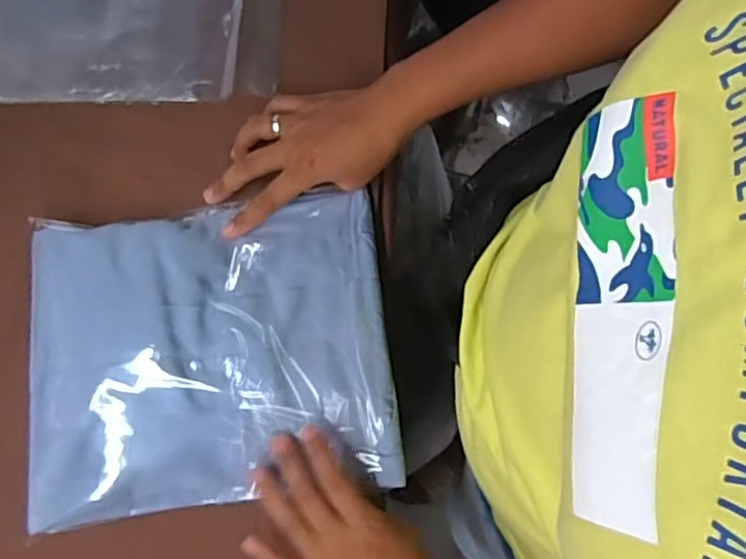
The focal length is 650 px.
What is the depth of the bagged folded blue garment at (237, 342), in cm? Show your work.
Edges: (29, 362), (390, 362)
Physical span: about 25.8 cm
Span in the image = 390 - 29 = 361 px
Distance = focal length * physical span / span in the image = 650 * 25.8 / 361 = 46.5 cm
